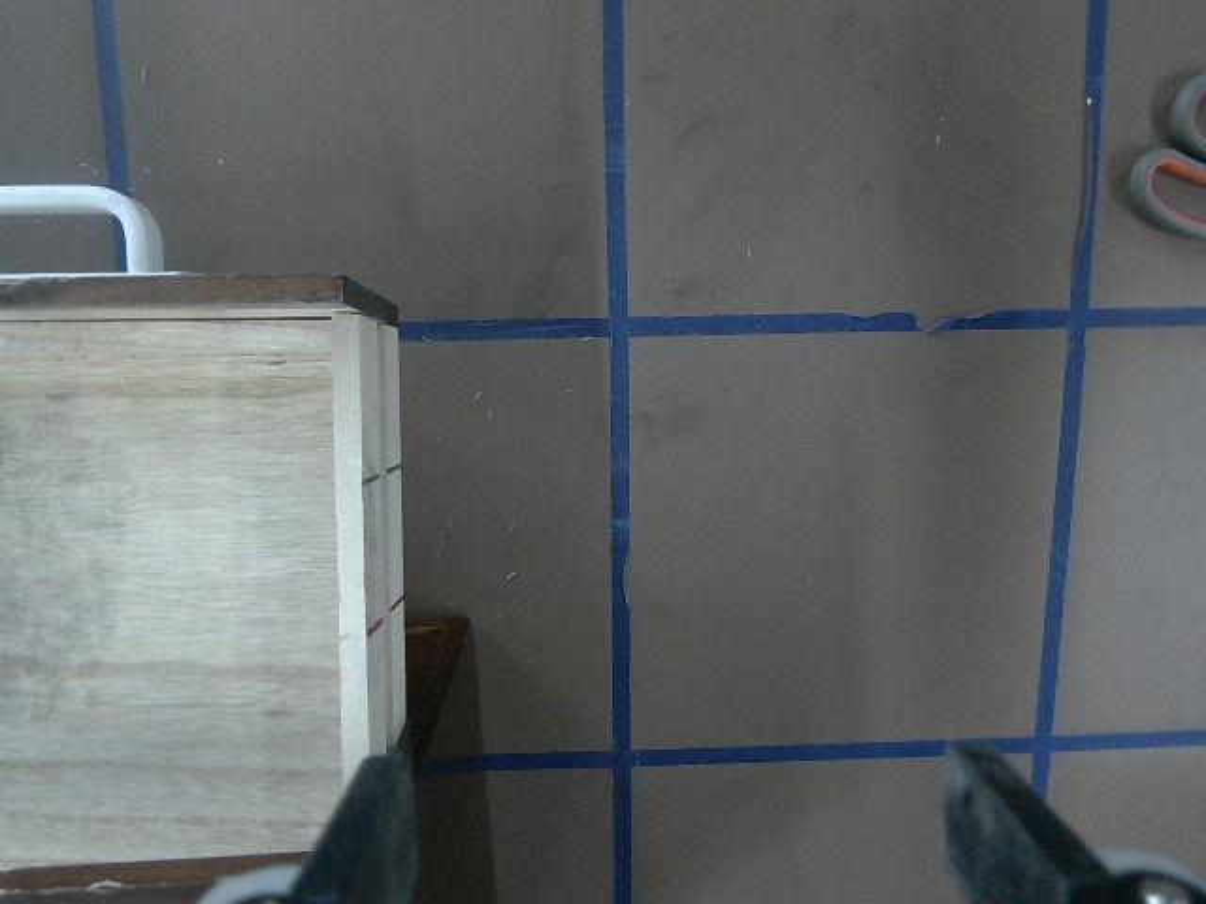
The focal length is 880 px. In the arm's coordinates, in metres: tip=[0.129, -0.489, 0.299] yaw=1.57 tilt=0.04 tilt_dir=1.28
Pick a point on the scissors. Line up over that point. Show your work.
Scissors: at (1157, 215)
Spot straight below the gripper: (614, 498)
Gap right in the image ≈ 0.278 m
Gap up in the image ≈ 0.140 m
Image right, in the arm's axes = (cos(yaw), sin(yaw)) = (cos(1.57), sin(1.57)) = (0.001, 1.000)
Image up, in the arm's axes = (-sin(yaw), cos(yaw)) = (-1.000, 0.001)
Move = gap right · image right + gap up · image up = 0.278 · (0.001, 1.000) + 0.140 · (-1.000, 0.001) = (-0.140, 0.278) m
Target = tip + move = (0.129, -0.489) + (-0.140, 0.278) = (-0.011, -0.211) m
Length of the move = √((-0.140)² + 0.278²) = 0.311 m
Lined up before the move (within 0.02 m)? 0.311 ≥ 0.02, so no
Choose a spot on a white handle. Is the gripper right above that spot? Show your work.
White handle: at (95, 196)
Spot straight below the gripper: (614, 498)
Gap right in the image ≈ -0.252 m
Gap up in the image ≈ 0.159 m
Image right, in the arm's axes = (cos(yaw), sin(yaw)) = (cos(1.57), sin(1.57)) = (0.001, 1.000)
Image up, in the arm's axes = (-sin(yaw), cos(yaw)) = (-1.000, 0.001)
Move = gap right · image right + gap up · image up = -0.252 · (0.001, 1.000) + 0.159 · (-1.000, 0.001) = (-0.159, -0.252) m
Target = tip + move = (0.129, -0.489) + (-0.159, -0.252) = (-0.030, -0.741) m
Length of the move = √((-0.159)² + (-0.252)²) = 0.298 m
Lined up (within 0.02 m)? 0.298 ≥ 0.02, so no
